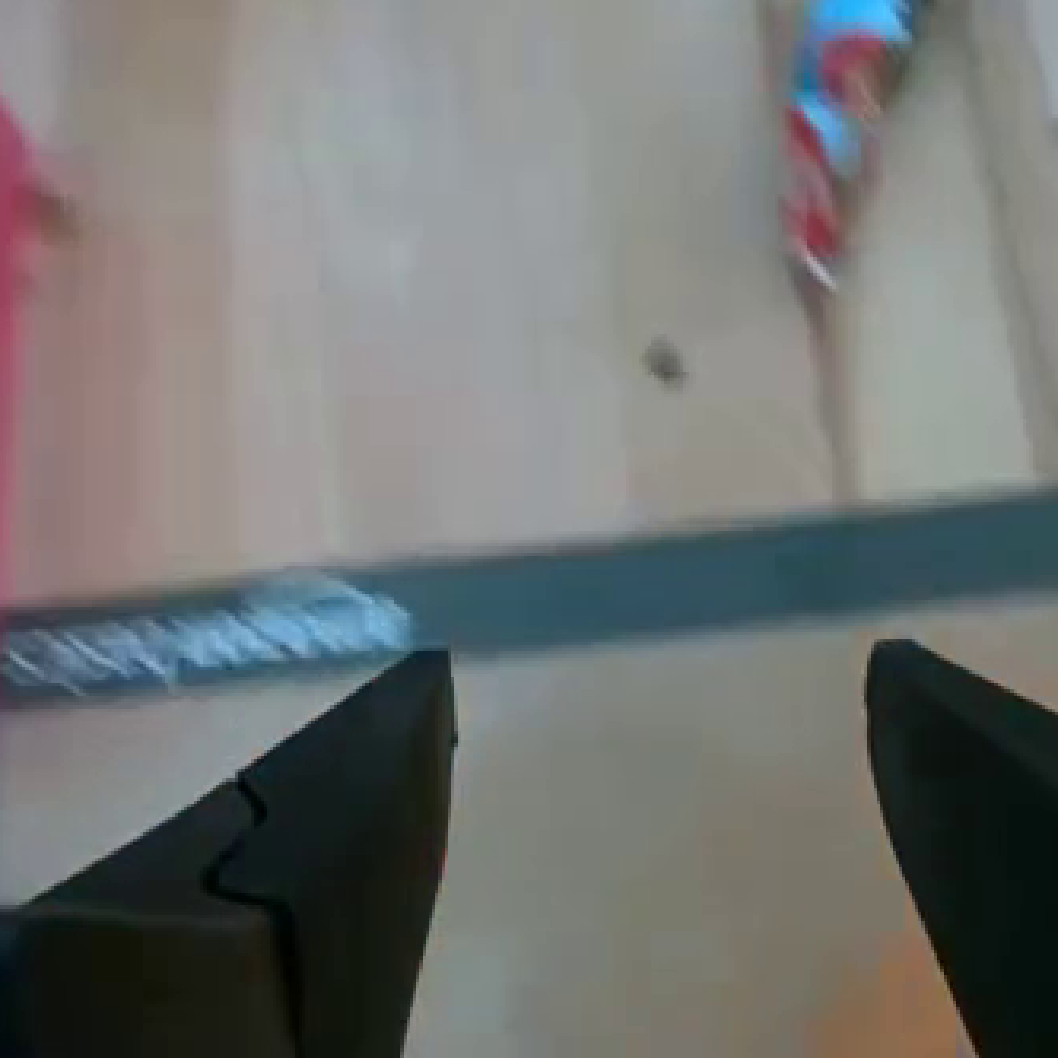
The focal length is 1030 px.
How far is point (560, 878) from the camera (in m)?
0.22
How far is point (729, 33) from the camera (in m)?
0.27
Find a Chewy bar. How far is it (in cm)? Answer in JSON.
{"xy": [872, 4], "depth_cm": 23.6}
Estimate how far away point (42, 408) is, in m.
0.25
